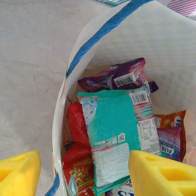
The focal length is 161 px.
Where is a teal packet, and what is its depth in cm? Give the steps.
Position in the image: (114, 118)
Edge pixels: (113, 90), (128, 178)
Apparent size = sqrt((128 - 113)**2 + (178 - 90)**2) = 89 px
Real size ~ 13.9 cm
Depth = focal length * real size / apparent size = 161 * 13.9 / 89 = 25.1 cm
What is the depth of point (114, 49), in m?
0.239
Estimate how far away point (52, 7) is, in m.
0.425
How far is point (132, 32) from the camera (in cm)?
19.0
